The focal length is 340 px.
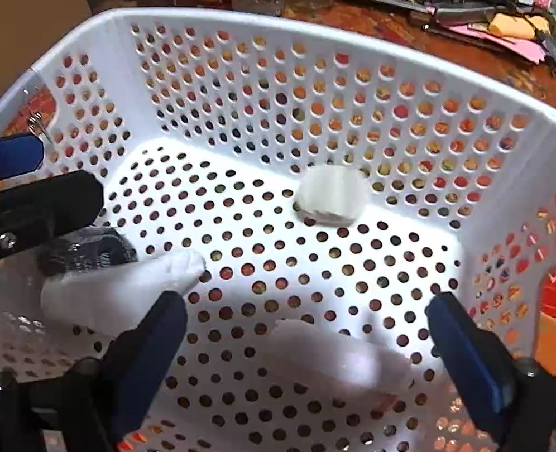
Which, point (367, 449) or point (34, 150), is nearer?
point (34, 150)

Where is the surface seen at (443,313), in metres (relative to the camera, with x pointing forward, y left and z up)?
(0.096, -0.051, -0.028)

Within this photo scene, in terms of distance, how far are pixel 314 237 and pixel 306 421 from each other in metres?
0.11

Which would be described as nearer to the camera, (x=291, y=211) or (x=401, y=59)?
(x=401, y=59)

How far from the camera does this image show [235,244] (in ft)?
0.72

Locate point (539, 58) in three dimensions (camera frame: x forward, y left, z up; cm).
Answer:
(29.0, -31.7, 20.1)

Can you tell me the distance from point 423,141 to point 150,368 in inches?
6.49

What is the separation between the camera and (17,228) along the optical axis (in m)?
0.07

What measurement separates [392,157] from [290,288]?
9.9cm

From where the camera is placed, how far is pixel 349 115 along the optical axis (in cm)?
18.0

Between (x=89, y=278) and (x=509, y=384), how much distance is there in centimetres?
19.8

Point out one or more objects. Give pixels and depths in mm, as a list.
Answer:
- white soft pouch (115, 292): 177 mm
- white ridged round toy (332, 194): 227 mm

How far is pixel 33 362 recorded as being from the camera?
5.14 inches

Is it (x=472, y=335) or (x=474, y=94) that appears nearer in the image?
(x=472, y=335)

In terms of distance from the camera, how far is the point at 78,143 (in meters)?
0.21

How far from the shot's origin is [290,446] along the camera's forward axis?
0.16 meters

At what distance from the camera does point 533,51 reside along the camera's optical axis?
29.4 centimetres

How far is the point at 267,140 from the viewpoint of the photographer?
231mm
